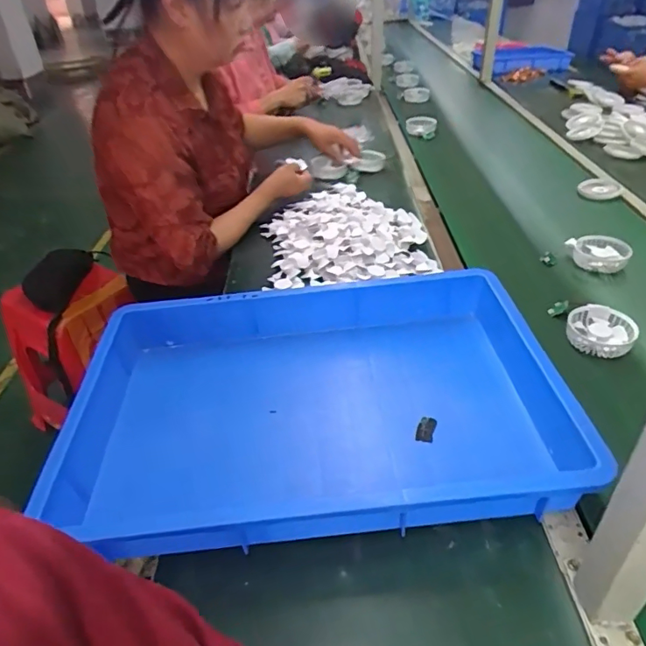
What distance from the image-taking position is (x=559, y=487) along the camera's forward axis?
45.4 centimetres

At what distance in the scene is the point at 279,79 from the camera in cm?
155.1

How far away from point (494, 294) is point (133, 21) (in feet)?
2.455

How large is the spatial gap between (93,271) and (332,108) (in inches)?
36.26

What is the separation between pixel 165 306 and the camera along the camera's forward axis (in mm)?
735

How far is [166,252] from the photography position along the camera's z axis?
3.218ft

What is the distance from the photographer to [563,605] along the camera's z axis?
1.473ft

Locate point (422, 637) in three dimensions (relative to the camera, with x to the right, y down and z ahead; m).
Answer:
(0.090, 0.286, 0.455)

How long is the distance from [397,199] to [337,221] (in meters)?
0.265

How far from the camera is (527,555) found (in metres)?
0.483

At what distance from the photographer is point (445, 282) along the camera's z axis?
0.738 meters

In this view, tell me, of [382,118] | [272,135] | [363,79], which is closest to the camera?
[272,135]

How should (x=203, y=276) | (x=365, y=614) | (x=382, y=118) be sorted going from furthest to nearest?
1. (x=382, y=118)
2. (x=203, y=276)
3. (x=365, y=614)

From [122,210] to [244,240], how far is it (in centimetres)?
25.4

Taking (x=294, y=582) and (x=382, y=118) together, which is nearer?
(x=294, y=582)

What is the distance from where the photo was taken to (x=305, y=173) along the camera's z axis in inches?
44.28

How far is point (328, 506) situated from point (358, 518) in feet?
0.102

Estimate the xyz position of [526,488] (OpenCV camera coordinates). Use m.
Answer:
(0.187, 0.152, 0.459)

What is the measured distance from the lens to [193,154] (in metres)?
0.927

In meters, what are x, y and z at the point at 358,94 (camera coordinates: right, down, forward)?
(0.123, -0.789, 1.728)

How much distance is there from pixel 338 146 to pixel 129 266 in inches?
22.80

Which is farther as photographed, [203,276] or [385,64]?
[385,64]

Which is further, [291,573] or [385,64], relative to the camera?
[385,64]
